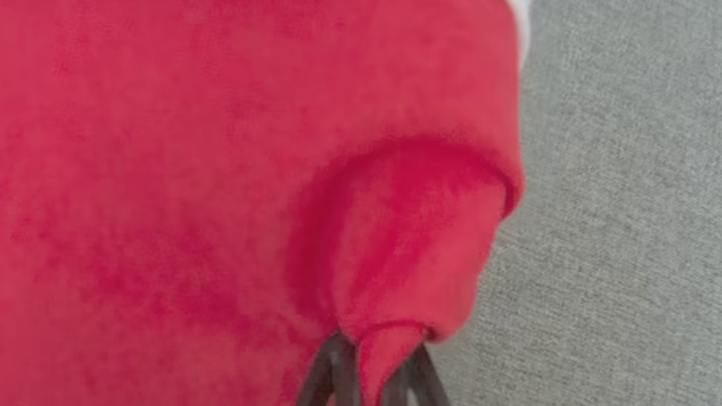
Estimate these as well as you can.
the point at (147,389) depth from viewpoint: 14 cm
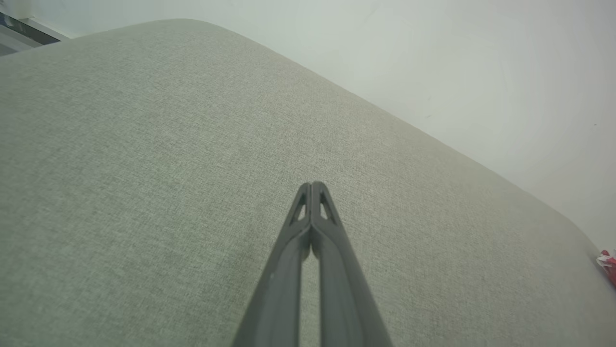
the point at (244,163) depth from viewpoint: 20 cm
